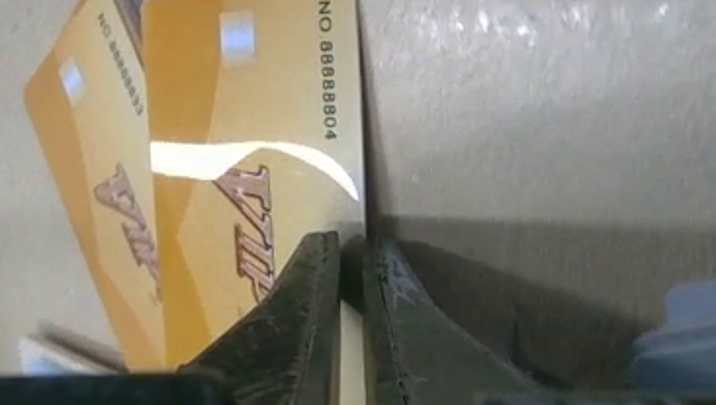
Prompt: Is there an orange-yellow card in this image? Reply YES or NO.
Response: YES.

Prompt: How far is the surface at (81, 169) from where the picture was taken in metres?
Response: In camera coordinates, the surface at (81, 169) has a depth of 0.204 metres.

